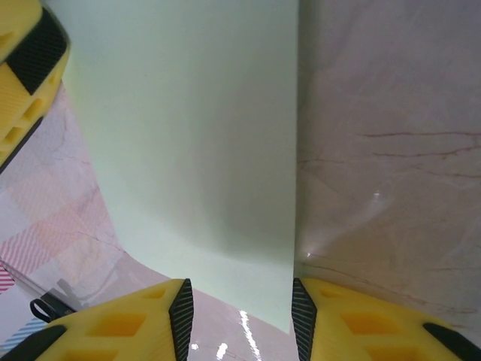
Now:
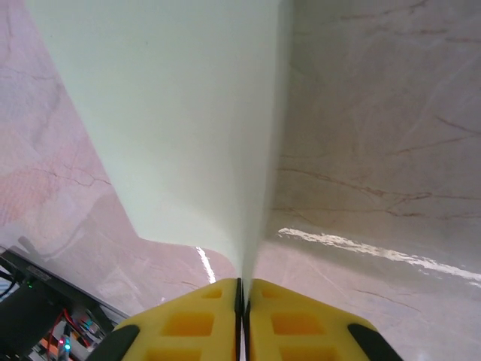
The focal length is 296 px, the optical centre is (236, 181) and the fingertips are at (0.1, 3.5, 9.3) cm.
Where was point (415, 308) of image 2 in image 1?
out of view
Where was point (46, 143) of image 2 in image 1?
[89, 213]
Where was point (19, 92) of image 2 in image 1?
[69, 171]
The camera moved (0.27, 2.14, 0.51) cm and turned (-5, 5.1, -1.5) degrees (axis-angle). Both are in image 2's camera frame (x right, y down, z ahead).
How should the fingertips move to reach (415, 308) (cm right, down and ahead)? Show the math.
Match in image 1: out of view, so can't triangulate
Estimated depth ≈ 8.9 cm
Right of the camera = (x - centre x) · depth / focal length = (415 - 236) · 8.9 / 296 = 5.4 cm
Down from the camera = (y - centre y) · depth / focal length = (308 - 181) · 8.9 / 296 = 3.8 cm
Offset = (right, down, depth) - fingertips = (5.4, 3.8, 8.9) - (0.1, 3.5, 9.3) = (5.3, 0.3, -0.4) cm
If I closed now, would that point be between the fingertips? no
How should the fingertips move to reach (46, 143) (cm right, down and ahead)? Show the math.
Match in image 1: (89, 213)
Lens distortion: small
With the camera's turn undone = (89, 213) rotated by (5, -5.1, 1.5) degrees = (55, 184)
Disparity in y = 184 - 143 = 41 px
Pixels from centre = 184 - 181 = 3 px
Depth = (focal length · move down - pixels from centre · move ahead) / disparity = (296 · 2.14 - 3 · 0.51) / 41 = (633.44 - 1.53) / 41 = 631.91 / 41 = 15.4 cm
Right of the camera = (x - centre x) · depth / focal length = (46 - 236) · 15.4 / 296 = -9.9 cm
Down from the camera = (y - centre y) · depth / focal length = (143 - 181) · 15.4 / 296 = -2.0 cm
Offset = (right, down, depth) - fingertips = (-9.9, -2.0, 15.4) - (0.1, 3.5, 9.3) = (-10.0, -5.5, 6.1) cm
If I closed now, would that point be between the fingertips? no
